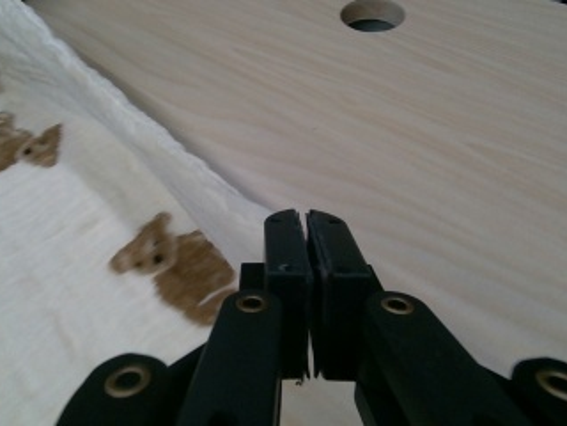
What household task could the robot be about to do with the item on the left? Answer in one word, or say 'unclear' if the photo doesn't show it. Unclear
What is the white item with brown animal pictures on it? A piece of cloth
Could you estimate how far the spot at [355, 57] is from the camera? about 27.0 centimeters
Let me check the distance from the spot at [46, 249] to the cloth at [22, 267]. about 1.4 centimeters
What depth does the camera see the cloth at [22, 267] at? about 19.2 centimeters
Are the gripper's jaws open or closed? The gripper's jaws are closed or nearly closed.
